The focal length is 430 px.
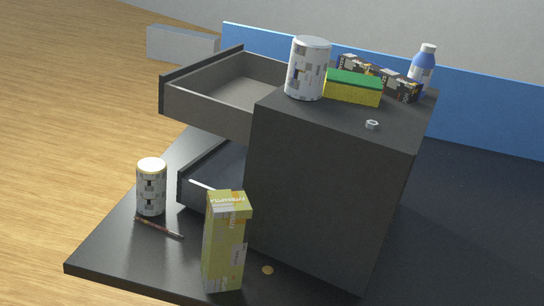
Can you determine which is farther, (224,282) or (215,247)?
(224,282)

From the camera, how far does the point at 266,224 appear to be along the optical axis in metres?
0.889

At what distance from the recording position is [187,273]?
0.847m

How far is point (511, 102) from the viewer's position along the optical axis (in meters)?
1.464

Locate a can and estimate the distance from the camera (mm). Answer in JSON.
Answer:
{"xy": [307, 68], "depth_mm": 787}

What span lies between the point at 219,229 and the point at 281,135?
20.1cm

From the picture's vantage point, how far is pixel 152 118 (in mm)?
2845

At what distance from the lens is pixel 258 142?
0.815m

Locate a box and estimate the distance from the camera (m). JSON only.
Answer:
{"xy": [224, 239], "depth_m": 0.752}

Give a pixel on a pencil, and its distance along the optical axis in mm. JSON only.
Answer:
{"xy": [159, 227], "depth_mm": 937}

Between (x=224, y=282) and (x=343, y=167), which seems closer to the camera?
(x=343, y=167)

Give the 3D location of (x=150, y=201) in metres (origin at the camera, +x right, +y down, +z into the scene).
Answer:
(-0.268, 0.106, 0.948)

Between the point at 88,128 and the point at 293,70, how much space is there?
2.141m

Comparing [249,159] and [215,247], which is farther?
[249,159]

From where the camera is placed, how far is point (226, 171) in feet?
3.773

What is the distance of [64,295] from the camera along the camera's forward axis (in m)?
1.561

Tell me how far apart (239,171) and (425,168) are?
1.993 feet

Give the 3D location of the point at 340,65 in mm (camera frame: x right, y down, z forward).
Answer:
(159, -202, 995)

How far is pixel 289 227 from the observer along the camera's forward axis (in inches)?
34.09

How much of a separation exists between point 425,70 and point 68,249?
5.027 ft
